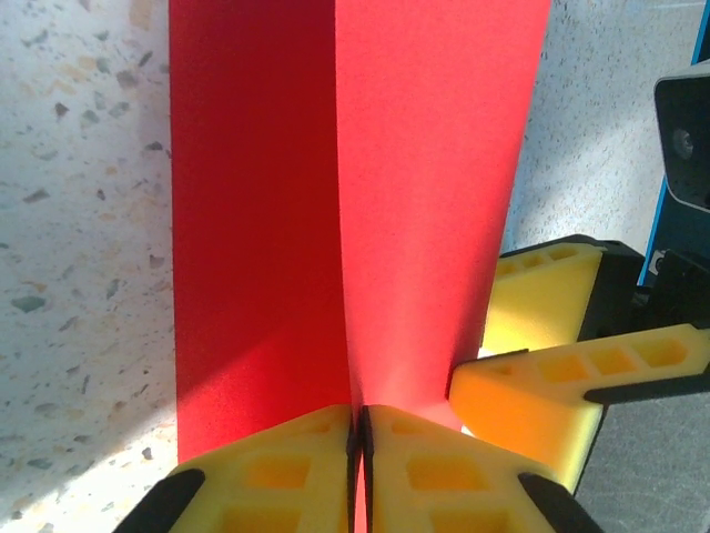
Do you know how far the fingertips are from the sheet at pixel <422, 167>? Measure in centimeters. 5.6
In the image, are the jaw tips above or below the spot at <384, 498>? above
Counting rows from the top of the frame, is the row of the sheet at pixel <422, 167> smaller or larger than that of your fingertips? smaller
